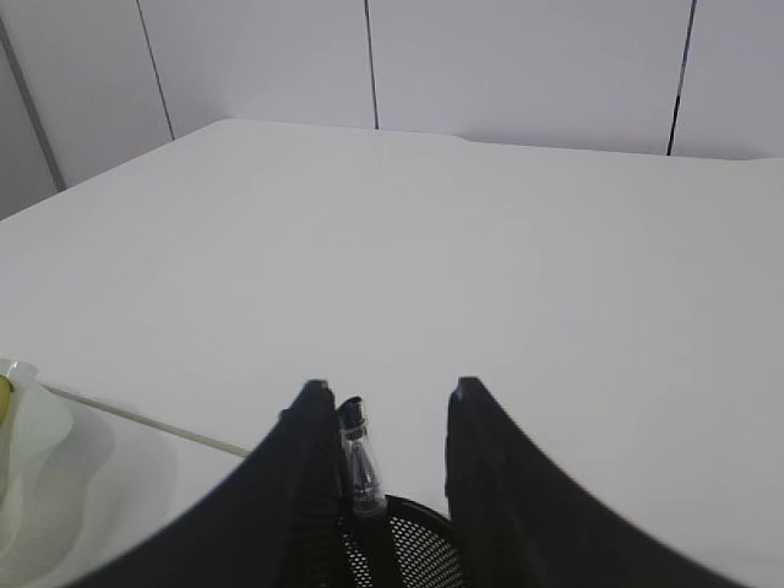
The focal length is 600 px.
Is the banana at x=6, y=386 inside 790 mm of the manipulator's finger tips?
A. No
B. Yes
B
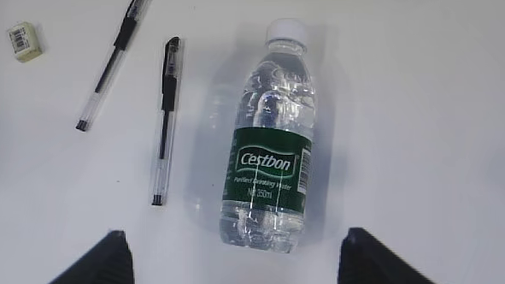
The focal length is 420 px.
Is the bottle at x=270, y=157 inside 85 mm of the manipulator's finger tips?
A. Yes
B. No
B
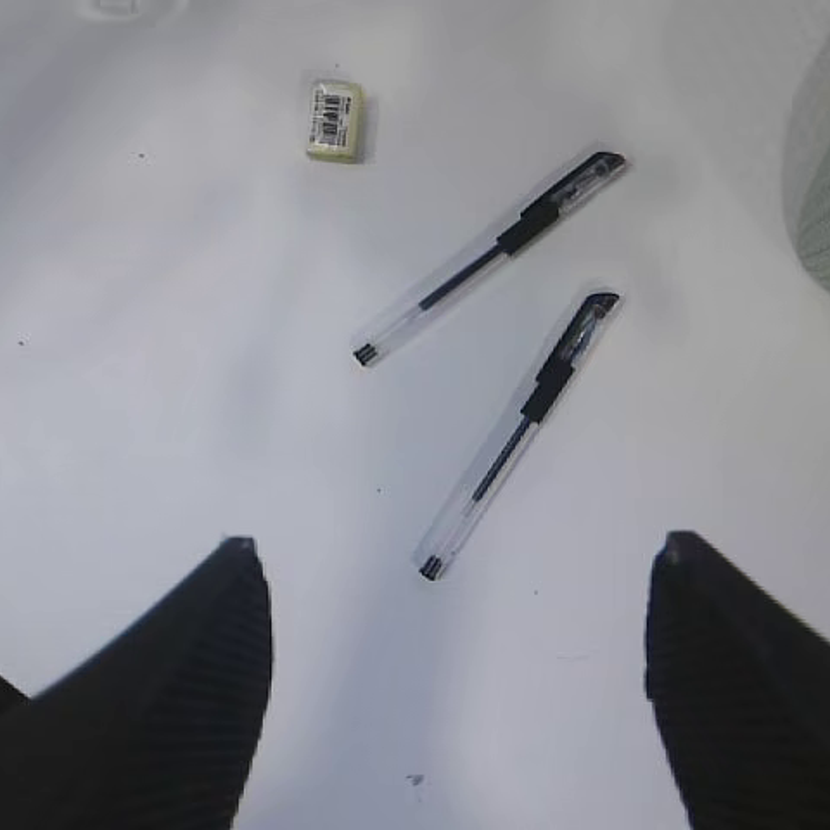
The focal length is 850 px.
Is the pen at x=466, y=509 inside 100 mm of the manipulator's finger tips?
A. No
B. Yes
A
